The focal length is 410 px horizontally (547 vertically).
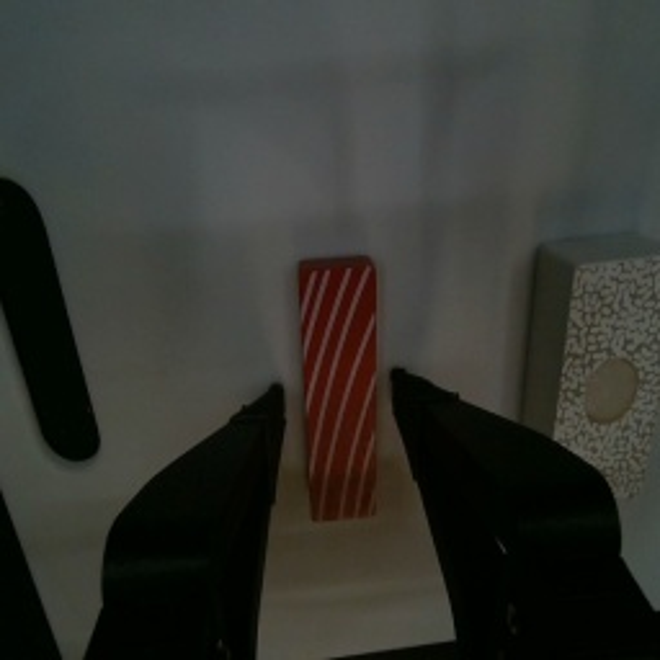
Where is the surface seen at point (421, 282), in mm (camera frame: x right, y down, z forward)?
(32, -13, 142)

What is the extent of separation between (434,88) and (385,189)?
0.089 ft

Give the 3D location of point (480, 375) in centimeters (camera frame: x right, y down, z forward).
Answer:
(5.6, 1.2, 15.2)

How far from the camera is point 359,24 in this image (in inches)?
4.73

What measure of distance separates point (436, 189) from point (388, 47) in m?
0.036

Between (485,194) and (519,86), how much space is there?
1.02 inches

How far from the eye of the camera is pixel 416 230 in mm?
137

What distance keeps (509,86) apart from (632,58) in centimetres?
3.7

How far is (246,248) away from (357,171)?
0.042 m

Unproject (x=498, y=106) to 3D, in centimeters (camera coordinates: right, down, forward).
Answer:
(5.3, -5.3, 12.6)

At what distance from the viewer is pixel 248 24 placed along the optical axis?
0.395ft

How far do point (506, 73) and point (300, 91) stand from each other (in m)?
0.064

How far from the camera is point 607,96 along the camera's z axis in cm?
12.5

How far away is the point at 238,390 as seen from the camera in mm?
154

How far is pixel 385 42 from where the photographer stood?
12.1cm

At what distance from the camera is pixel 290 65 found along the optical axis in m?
0.124

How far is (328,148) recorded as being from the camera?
0.130m

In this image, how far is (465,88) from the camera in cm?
12.5
